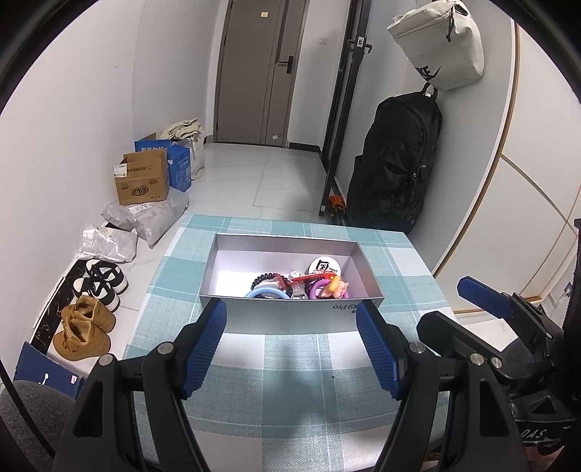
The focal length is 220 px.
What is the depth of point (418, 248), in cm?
57.0
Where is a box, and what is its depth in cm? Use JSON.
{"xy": [239, 257], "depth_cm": 27.8}
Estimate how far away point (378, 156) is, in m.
0.52
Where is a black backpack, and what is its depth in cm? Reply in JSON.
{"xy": [392, 173], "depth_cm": 49.4}
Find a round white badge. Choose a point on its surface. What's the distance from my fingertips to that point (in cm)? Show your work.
Where the fingertips would meet: at (289, 306), depth ≈ 13.1 cm
Round white badge: at (323, 263), depth ≈ 29.0 cm
Forward = object depth − fingertip depth = 29.0 − 13.1 = 15.9 cm
Right of the fingertips ≈ 4.4 cm
Down from the fingertips ≈ -1.5 cm
Total distance = √(forward² + right² + down²) = √(15.9² + 4.4² + (-1.5)²) = 16.6 cm
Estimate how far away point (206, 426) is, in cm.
13.9
